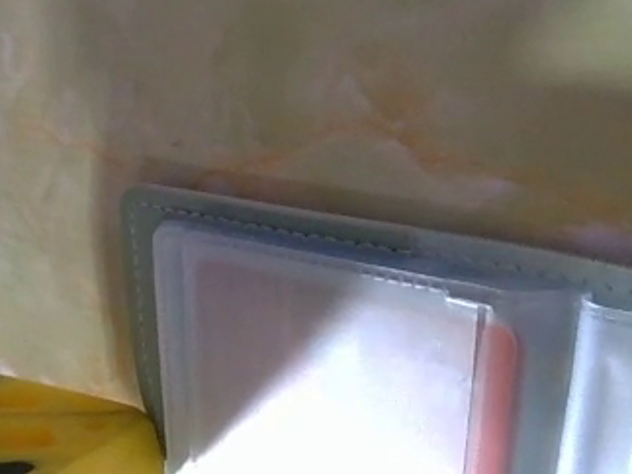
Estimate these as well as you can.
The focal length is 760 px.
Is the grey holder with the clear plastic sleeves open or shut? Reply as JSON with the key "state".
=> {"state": "open"}
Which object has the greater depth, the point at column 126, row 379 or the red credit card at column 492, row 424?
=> the point at column 126, row 379
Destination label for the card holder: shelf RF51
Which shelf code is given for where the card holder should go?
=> RF51
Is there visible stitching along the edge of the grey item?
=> Yes, a line of stitching runs along its edge.
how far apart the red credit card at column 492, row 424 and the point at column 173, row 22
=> 8.4 centimeters
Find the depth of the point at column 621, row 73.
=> 9.7 centimeters
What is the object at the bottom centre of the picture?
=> A grey card holder or wallet
